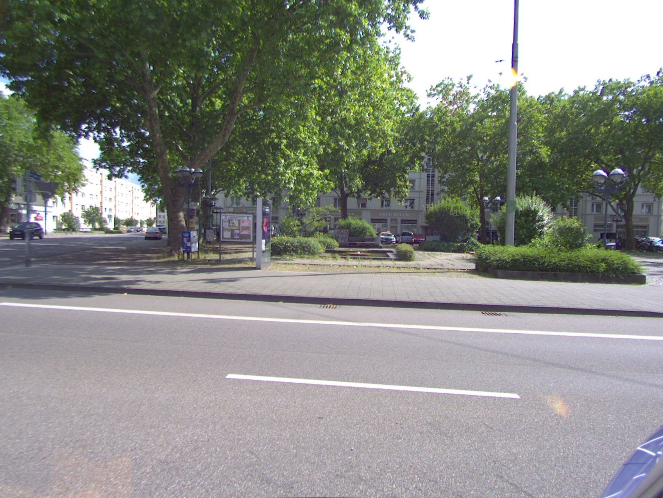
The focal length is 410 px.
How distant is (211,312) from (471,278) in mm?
8420

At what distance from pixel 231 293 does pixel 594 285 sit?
33.7ft

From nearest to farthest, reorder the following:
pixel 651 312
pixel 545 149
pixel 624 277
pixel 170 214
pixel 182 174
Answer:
pixel 651 312 → pixel 624 277 → pixel 182 174 → pixel 170 214 → pixel 545 149

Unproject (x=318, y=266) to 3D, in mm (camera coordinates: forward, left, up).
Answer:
(16084, 515, -649)

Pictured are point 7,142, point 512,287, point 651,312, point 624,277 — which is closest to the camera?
point 651,312

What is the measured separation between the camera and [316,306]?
889 cm

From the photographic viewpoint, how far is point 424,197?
65786mm

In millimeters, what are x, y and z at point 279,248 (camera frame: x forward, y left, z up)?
(19962, 2506, 37)

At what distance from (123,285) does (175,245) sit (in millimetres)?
9032

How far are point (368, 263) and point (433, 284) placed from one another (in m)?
5.71

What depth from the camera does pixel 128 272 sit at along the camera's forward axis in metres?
12.6

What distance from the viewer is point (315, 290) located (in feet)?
33.8

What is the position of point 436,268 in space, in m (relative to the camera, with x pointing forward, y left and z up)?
(16.50, -4.15, -0.76)

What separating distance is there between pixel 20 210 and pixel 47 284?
2314 inches

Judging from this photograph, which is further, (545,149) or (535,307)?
(545,149)

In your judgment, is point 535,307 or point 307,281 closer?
point 535,307

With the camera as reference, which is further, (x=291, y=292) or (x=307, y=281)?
(x=307, y=281)

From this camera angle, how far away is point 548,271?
13623 mm

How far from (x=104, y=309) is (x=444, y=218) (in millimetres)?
26406

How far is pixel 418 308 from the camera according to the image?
892 centimetres

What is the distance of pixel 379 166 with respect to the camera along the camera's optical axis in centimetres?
5121

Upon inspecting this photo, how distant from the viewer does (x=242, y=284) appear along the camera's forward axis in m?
10.9

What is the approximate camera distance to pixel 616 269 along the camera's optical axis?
1353 centimetres
